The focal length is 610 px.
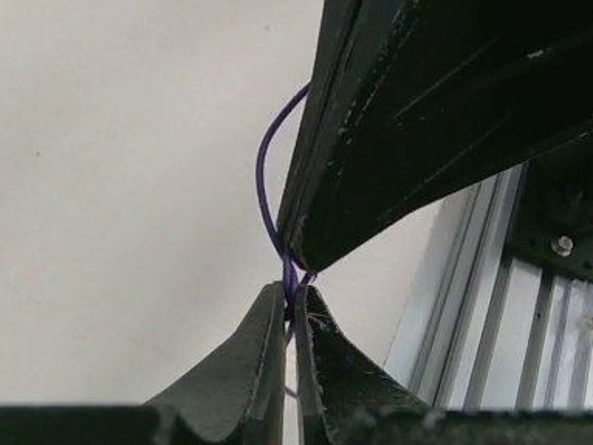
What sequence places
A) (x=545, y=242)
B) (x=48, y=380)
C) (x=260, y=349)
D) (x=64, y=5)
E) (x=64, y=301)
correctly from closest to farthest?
(x=260, y=349) < (x=48, y=380) < (x=64, y=301) < (x=545, y=242) < (x=64, y=5)

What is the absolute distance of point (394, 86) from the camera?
0.122 m

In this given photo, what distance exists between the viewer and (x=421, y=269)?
1.301ft

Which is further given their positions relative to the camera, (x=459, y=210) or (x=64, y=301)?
(x=459, y=210)

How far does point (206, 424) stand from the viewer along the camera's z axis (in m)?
0.068

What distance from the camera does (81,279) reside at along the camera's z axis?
0.352 meters

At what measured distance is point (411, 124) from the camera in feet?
0.420

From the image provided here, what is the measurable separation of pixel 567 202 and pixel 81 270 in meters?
0.327

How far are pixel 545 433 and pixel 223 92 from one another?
0.438m

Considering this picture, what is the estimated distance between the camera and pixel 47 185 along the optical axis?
38.3 centimetres

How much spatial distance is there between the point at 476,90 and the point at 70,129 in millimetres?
343

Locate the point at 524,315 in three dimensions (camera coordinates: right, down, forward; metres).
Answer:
(0.146, 0.060, 0.389)

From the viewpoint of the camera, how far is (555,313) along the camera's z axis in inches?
15.52

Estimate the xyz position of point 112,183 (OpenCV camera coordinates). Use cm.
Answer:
(-11.9, -2.5, 39.2)

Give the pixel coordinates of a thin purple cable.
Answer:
(260, 168)

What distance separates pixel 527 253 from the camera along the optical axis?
1.339 feet

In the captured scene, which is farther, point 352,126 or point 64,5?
point 64,5

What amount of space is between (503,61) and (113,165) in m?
0.320
